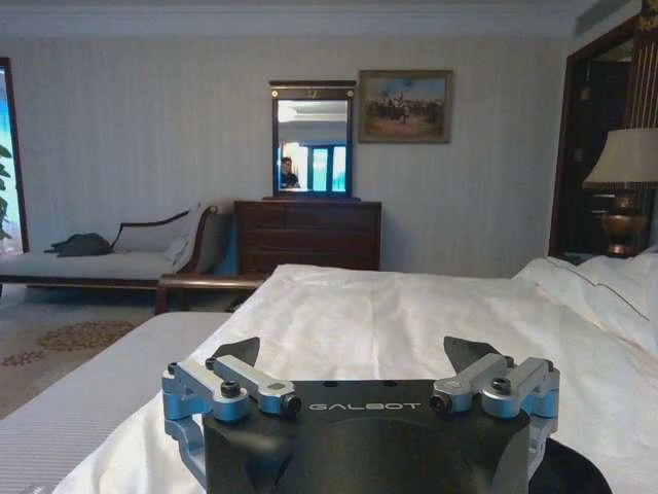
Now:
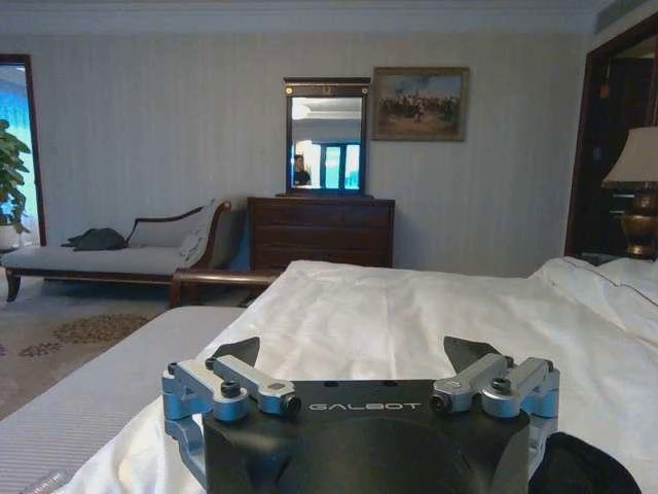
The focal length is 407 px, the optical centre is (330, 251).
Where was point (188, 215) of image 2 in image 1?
[174, 219]
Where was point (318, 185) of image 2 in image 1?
[305, 188]
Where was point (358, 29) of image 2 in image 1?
[343, 32]
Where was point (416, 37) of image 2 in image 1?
[401, 40]
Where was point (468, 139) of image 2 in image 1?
[453, 141]
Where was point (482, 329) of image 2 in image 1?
[465, 331]
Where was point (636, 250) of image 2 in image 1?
[617, 249]
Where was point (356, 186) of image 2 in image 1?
[343, 189]
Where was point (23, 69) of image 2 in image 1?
[2, 72]
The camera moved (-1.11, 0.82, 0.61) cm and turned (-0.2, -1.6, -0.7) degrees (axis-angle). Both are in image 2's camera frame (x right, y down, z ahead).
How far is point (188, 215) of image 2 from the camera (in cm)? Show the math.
Match in image 1: (174, 219)
Lens distortion: small
Without the rotation = (174, 219) rotated by (0.2, 1.6, 0.7) degrees = (187, 216)
Disparity in x = 187 − 188 = -1 px, too small to triangulate
Estimated depth ≈ 367.3 cm
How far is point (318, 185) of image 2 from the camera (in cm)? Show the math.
Match in image 1: (305, 188)
Lens distortion: small
Without the rotation = (305, 188) rotated by (0.2, 1.6, 0.7) degrees = (317, 186)
Disparity in x = 317 − 318 = -1 px, too small to triangulate
Estimated depth ≈ 360.7 cm
